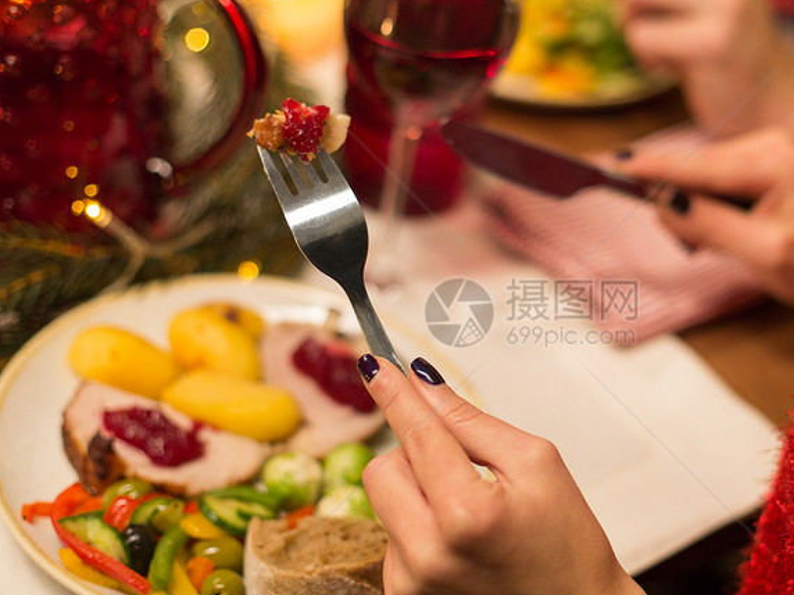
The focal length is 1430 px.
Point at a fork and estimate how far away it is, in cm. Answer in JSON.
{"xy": [328, 232], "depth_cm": 64.8}
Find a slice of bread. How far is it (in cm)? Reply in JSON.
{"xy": [314, 566], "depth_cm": 68.1}
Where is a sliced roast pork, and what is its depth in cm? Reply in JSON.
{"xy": [151, 444], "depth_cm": 73.1}
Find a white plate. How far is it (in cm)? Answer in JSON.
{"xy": [56, 383], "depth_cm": 77.4}
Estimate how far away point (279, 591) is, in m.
0.678
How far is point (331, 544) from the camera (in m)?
0.703
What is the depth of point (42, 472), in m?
0.732
